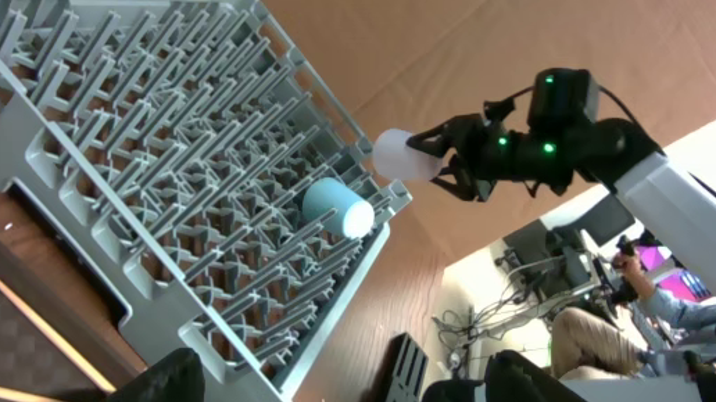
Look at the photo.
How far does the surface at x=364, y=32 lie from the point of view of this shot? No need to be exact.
89 cm from the camera.
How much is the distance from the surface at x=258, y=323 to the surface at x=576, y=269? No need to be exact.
I get 337 cm.
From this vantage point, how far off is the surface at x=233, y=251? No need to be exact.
That's 52 cm.
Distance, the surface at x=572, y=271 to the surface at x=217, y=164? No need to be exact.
roughly 338 cm
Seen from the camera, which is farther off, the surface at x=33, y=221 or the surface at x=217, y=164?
It's the surface at x=217, y=164.
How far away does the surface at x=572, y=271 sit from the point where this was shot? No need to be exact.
Looks like 338 cm.
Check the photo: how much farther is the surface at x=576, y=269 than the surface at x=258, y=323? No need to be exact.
286 cm, approximately.
